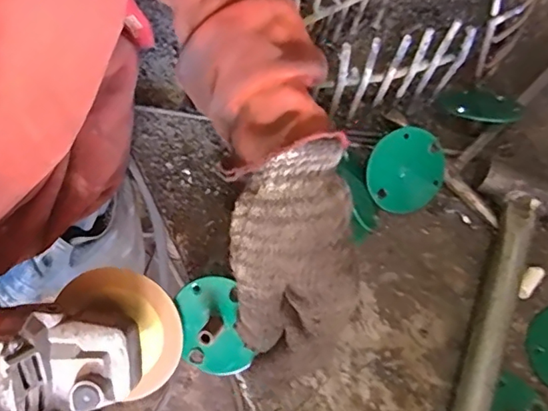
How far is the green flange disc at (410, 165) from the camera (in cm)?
42.5
